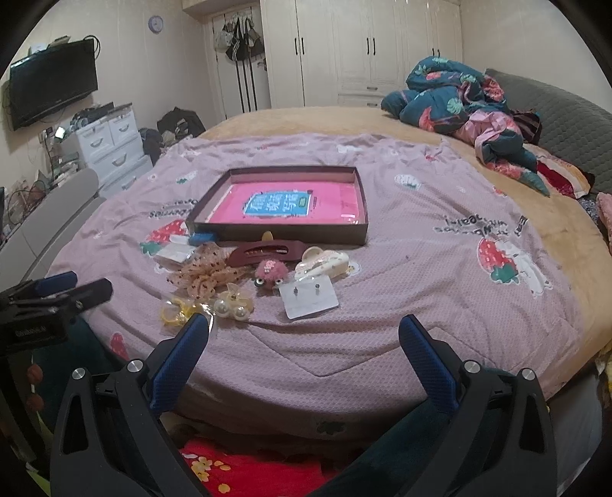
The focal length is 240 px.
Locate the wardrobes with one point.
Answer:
[363,50]

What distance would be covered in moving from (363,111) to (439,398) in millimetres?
1723

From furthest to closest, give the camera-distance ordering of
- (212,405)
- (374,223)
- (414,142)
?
(414,142) → (374,223) → (212,405)

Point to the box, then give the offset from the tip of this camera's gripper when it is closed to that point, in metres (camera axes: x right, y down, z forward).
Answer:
[283, 206], offset (-0.040, -0.123, 0.316)

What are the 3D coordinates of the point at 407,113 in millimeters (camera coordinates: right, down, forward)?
(584, -776, 1063)

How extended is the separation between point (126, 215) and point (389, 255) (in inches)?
23.81

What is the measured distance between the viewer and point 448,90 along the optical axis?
33.36 inches

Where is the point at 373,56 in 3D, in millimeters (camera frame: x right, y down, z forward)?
(780, -2188, 1857)

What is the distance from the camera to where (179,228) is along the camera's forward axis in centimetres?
42.0

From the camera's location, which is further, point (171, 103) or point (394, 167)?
point (171, 103)

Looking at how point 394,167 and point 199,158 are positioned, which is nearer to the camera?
point 394,167

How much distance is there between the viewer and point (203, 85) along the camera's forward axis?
243.0 cm

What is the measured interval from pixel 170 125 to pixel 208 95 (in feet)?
4.07

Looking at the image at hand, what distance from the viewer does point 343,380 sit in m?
0.21

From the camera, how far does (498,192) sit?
427 millimetres

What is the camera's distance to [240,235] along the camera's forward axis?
1.197 feet

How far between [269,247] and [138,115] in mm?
2296

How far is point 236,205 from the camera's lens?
1.523ft

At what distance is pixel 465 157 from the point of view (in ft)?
2.29
